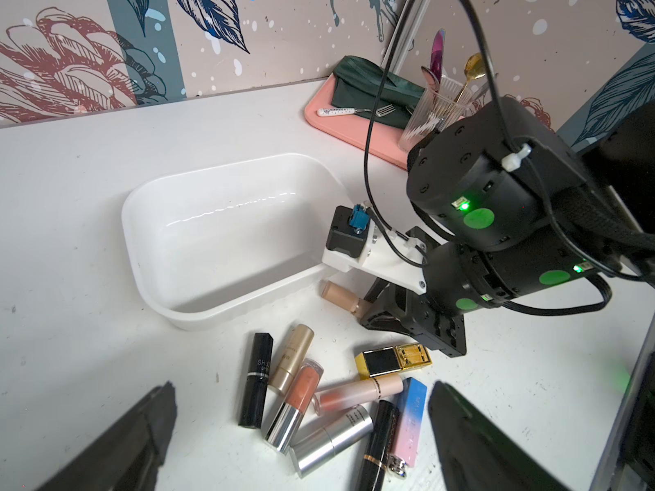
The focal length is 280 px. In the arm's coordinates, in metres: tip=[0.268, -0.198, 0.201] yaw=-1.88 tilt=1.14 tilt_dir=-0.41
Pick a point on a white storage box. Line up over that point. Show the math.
White storage box: pixel (229, 238)
Going straight down, the gripper lands at: (258, 441)
Error right in the image ≈ -0.055 m
Error up in the image ≈ 0.196 m
Image right, in the arm's axes = (cos(yaw), sin(yaw)) = (cos(-1.88), sin(-1.88)) = (-0.304, -0.953)
Image up, in the arm's axes = (-sin(yaw), cos(yaw)) = (0.953, -0.304)
Move = error right × image right + error up × image up = -0.055 × (-0.304, -0.953) + 0.196 × (0.953, -0.304) = (0.204, -0.007) m
New position = tip + move = (0.268, -0.198) + (0.204, -0.007) = (0.472, -0.205) m
Distance to move = √(0.204² + (-0.007)²) = 0.204 m
Lined up to begin with (within 0.02 m)? 0.204 ≥ 0.02, so no
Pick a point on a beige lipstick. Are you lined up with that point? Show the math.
Beige lipstick: pixel (342, 296)
Going straight down, the gripper lands at: (258, 441)
Error right in the image ≈ 0.081 m
Error up in the image ≈ 0.127 m
Image right, in the arm's axes = (cos(yaw), sin(yaw)) = (cos(-1.88), sin(-1.88)) = (-0.304, -0.953)
Image up, in the arm's axes = (-sin(yaw), cos(yaw)) = (0.953, -0.304)
Move = error right × image right + error up × image up = 0.081 × (-0.304, -0.953) + 0.127 × (0.953, -0.304) = (0.096, -0.116) m
New position = tip + move = (0.268, -0.198) + (0.096, -0.116) = (0.364, -0.314) m
Distance to move = √(0.096² + (-0.116)²) = 0.151 m
Lined up (within 0.02 m)? 0.151 ≥ 0.02, so no
